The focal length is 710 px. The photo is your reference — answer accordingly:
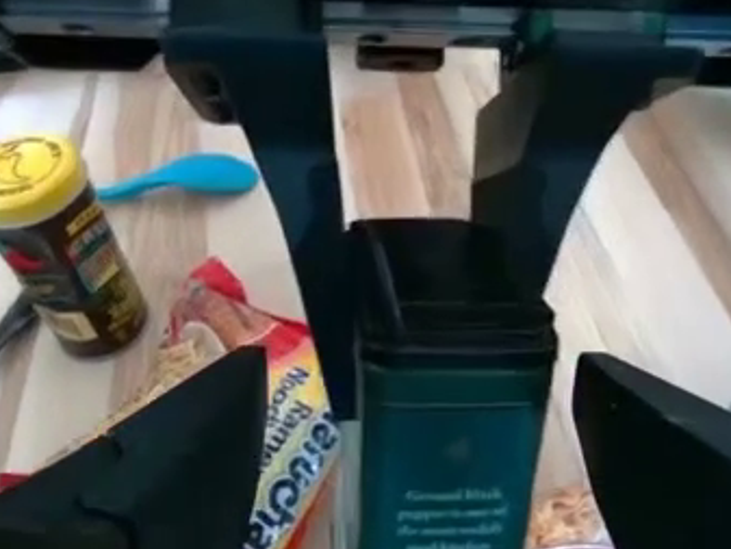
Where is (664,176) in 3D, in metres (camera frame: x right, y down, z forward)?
(0.180, -0.059, 0.423)

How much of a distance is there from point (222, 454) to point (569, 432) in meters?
0.263

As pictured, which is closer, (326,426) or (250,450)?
(250,450)

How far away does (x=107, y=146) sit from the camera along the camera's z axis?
47.8cm

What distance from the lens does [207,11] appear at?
0.121 m

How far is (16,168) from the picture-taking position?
0.290m

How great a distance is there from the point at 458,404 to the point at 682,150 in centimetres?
38.9

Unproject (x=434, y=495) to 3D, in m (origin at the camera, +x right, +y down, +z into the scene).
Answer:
(0.011, 0.035, 0.111)

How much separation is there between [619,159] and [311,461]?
279 mm

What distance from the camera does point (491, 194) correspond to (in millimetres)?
156

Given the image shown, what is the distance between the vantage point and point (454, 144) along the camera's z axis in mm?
457

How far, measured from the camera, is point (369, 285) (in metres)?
0.121

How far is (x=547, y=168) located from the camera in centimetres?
13.6

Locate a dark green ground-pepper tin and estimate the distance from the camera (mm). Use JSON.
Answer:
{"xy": [447, 498], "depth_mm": 112}

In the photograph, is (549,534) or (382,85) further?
(382,85)

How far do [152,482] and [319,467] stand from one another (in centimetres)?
22.1

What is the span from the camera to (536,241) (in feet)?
0.459

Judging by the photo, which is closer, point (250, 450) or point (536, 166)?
point (250, 450)
